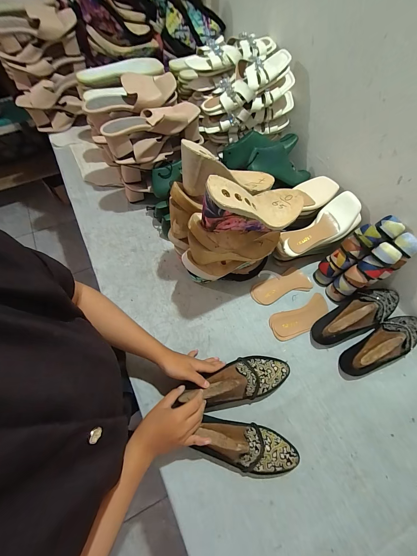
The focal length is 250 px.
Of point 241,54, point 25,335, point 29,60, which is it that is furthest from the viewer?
point 29,60

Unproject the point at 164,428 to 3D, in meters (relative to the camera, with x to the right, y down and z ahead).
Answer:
(-0.073, 0.248, 0.411)

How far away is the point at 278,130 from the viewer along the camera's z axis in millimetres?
758

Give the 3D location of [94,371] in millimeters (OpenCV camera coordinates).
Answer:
(-121, 99, 264)

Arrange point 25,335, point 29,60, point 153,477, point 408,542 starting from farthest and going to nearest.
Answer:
1. point 153,477
2. point 29,60
3. point 408,542
4. point 25,335

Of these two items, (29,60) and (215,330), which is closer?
(215,330)

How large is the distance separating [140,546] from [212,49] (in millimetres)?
1747

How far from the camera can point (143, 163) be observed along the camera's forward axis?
62.1 cm

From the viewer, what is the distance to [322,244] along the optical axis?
2.115ft

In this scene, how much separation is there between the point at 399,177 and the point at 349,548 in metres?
0.726

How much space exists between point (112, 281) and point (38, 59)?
718 millimetres

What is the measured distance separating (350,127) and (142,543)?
1.622 meters

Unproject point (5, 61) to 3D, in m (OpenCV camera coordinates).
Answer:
(-0.614, -0.654, 0.754)

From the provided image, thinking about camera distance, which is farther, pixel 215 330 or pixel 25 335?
pixel 215 330

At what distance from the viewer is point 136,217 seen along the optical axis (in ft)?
2.468

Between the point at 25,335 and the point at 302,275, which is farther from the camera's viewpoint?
the point at 302,275

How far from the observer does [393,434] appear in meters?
0.524

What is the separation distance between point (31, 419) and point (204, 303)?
470mm

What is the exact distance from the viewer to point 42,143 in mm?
1548

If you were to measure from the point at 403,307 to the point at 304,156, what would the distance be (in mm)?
520

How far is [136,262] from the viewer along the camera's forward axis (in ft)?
2.241

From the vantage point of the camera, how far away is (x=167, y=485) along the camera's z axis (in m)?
0.474

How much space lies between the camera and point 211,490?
0.473 m
